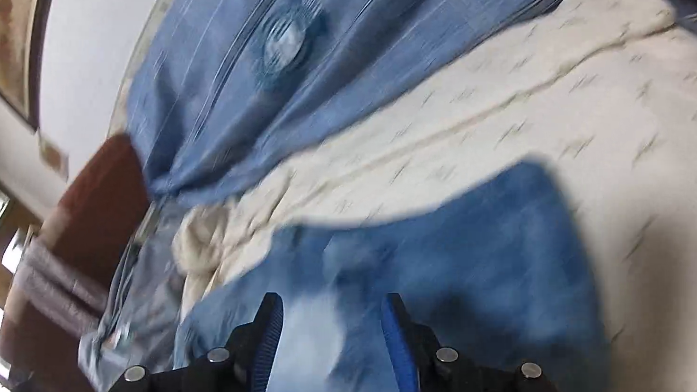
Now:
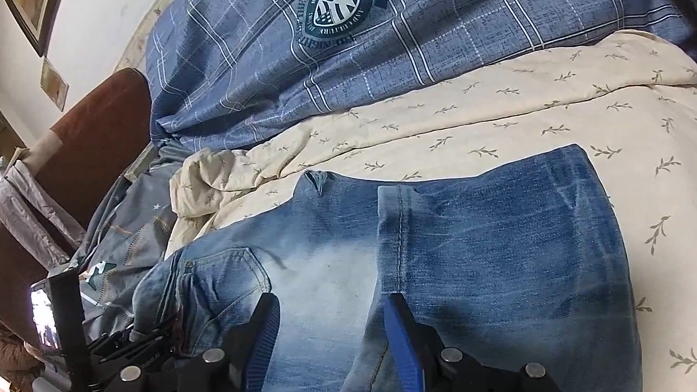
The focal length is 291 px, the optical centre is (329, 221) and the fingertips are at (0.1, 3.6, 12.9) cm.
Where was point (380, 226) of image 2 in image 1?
[336, 280]
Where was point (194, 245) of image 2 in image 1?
[204, 300]
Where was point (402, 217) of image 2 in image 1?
[355, 269]
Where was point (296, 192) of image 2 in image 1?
[269, 251]
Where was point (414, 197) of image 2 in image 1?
[364, 247]
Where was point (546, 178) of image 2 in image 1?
[488, 215]
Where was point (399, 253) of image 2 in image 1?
[356, 303]
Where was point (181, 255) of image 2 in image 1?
[194, 311]
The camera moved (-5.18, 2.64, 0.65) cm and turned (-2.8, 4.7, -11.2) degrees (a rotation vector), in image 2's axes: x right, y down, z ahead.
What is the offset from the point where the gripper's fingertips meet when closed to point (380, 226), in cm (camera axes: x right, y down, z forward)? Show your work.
Match in image 1: (336, 280)
Lens distortion: small
Without the rotation = (336, 280) rotated by (2.8, -4.7, 11.2) degrees = (302, 263)
Parallax in x = 302 − 380 = -78 px
Pixels from centre = 302 − 329 = -27 px
Depth = (focal length × move right − pixels from centre × move ahead) / parallax = (291 × (-5.18) − (-27) × 0.65) / (-78) = (-1507.38 − (-17.55)) / (-78) = -1489.83 / (-78) = 19.1 cm
Right of the camera = (x − centre x) × depth / focal length = (380 − 329) × 19.1 / 291 = 3.3 cm
Down from the camera = (y − centre y) × depth / focal length = (226 − 221) × 19.1 / 291 = 0.3 cm
From the fingertips = (right, down, depth) − fingertips = (3.3, 0.3, 19.1) − (0.1, 3.6, 12.9) = (3.2, -3.3, 6.2) cm
Between the fingers? no
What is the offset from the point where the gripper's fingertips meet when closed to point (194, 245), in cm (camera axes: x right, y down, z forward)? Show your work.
Match in image 1: (204, 300)
Lens distortion: too large to triangulate
Estimated depth ≈ 31.5 cm
Right of the camera ≈ -15.9 cm
Down from the camera ≈ 2.7 cm
From the fingertips = (right, down, depth) − fingertips = (-15.9, 2.7, 31.5) − (0.1, 3.6, 12.9) = (-16.0, -0.9, 18.6) cm
Between the fingers? no
